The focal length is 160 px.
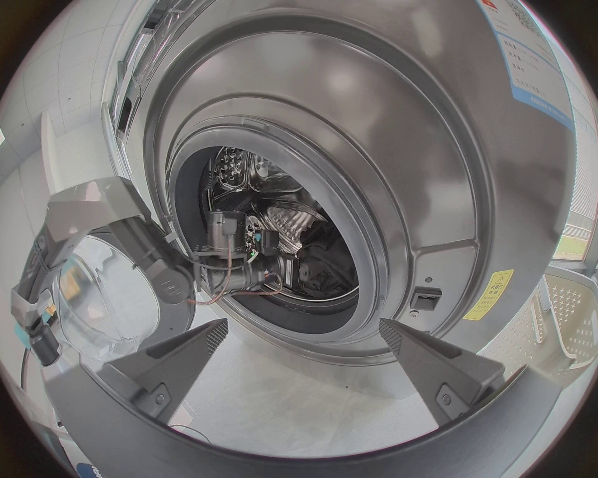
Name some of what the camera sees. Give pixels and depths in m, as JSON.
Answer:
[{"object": "dark garment", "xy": [323, 273], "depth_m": 0.295}]

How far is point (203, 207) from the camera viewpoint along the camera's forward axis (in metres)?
0.261

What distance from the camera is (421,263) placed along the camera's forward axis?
0.092 metres

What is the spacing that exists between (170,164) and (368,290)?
0.252 meters

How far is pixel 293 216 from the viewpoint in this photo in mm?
482

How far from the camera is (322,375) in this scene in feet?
1.092

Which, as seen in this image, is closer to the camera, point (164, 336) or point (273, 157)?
point (273, 157)

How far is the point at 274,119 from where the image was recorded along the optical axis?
0.275 feet

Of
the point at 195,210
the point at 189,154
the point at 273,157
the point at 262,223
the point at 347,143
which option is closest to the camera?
the point at 347,143

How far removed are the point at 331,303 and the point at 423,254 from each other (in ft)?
0.657

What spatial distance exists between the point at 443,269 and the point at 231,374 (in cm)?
66.9

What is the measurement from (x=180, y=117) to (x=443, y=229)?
0.746 ft

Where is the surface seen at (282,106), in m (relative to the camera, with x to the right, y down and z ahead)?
(-0.010, -0.076, 0.077)

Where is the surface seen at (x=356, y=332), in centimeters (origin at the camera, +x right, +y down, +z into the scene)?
(6.6, 10.9, 16.6)

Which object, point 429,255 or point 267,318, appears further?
point 267,318

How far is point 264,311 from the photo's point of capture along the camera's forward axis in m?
0.298

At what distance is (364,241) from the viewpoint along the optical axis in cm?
10.2

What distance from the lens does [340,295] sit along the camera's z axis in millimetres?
263
